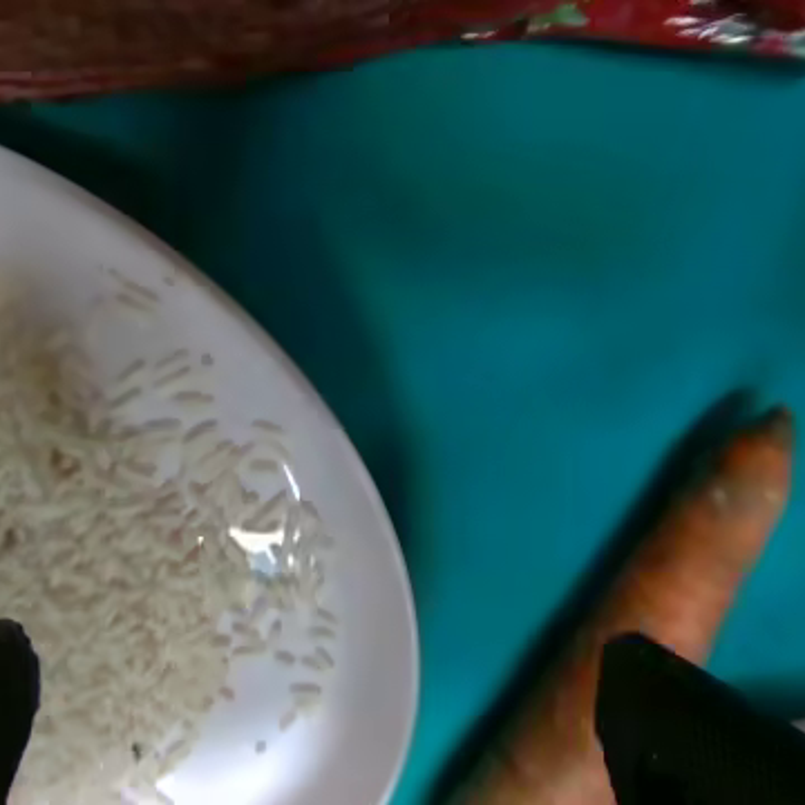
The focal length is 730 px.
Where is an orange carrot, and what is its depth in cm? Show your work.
Pixel: (667, 600)
Opposite edges: (606, 594), (700, 662)
Size in the image = sqrt((700 - 606)**2 + (662 - 594)**2) = 116 px
True size ~ 1.8 cm
Depth = focal length * true size / size in the image = 730 * 1.8 / 116 = 11.3 cm
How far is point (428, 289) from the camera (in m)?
0.116
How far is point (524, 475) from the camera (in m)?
0.129
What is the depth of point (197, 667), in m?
0.137
